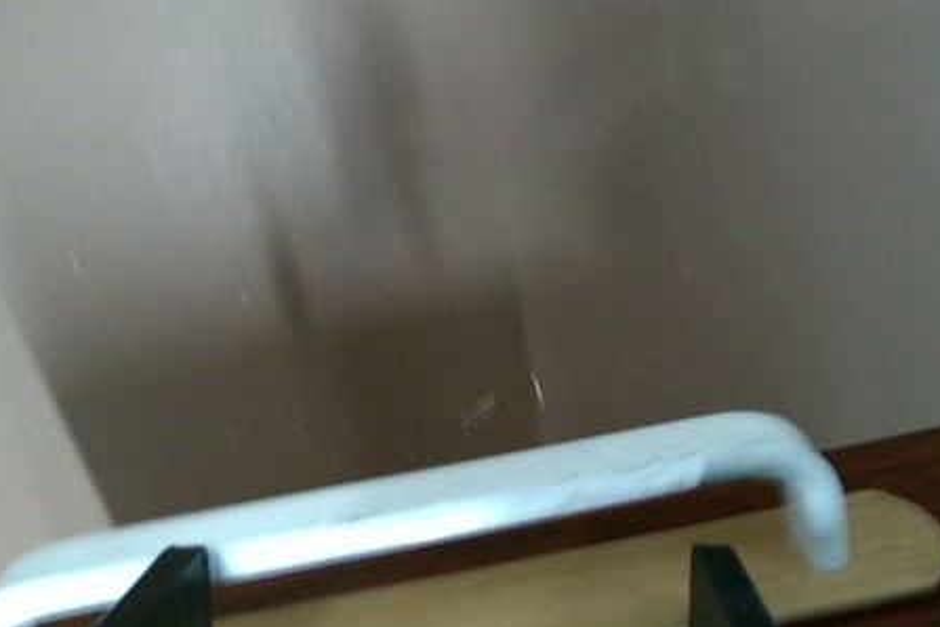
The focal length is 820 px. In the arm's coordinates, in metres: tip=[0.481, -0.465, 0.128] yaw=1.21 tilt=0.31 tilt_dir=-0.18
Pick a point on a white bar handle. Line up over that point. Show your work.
White bar handle: at (430, 512)
Where the gripper would land: (448, 289)
Gap right in the picture ≈ -0.002 m
Gap up in the picture ≈ 0.020 m, after correcting for the viewing angle (in raw pixels, the point is below the landing spot)
Picture right, in the arm's axes = (cos(yaw), sin(yaw)) = (cos(1.21), sin(1.21)) = (0.353, 0.936)
Picture up, in the arm's axes = (-sin(yaw), cos(yaw)) = (-0.936, 0.353)
Move = gap right × picture right + gap up × picture up = -0.002 × (0.353, 0.936) + 0.020 × (-0.936, 0.353) = (-0.019, 0.005) m
New position = tip + move = (0.481, -0.465) + (-0.019, 0.005) = (0.462, -0.460) m
Length of the move = √((-0.019)² + 0.005²) = 0.01965 m
Lined up already (within 0.02 m)? 0.01965 < 0.02, so yes
